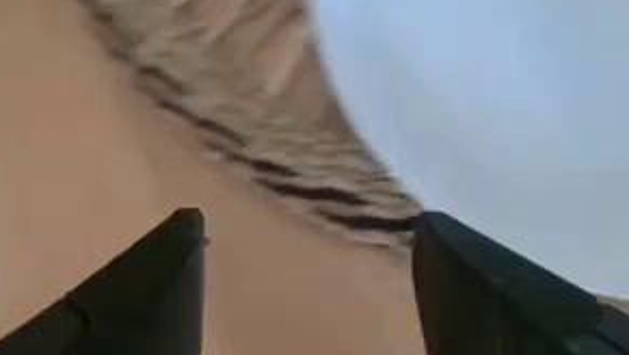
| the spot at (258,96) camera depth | 23 cm |
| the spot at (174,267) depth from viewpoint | 8 cm |
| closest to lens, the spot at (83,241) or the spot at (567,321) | the spot at (567,321) |
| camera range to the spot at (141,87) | 23 cm |
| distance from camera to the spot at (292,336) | 22 cm |
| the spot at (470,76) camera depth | 23 cm |
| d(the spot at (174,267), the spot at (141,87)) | 16 cm |
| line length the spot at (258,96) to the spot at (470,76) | 7 cm |
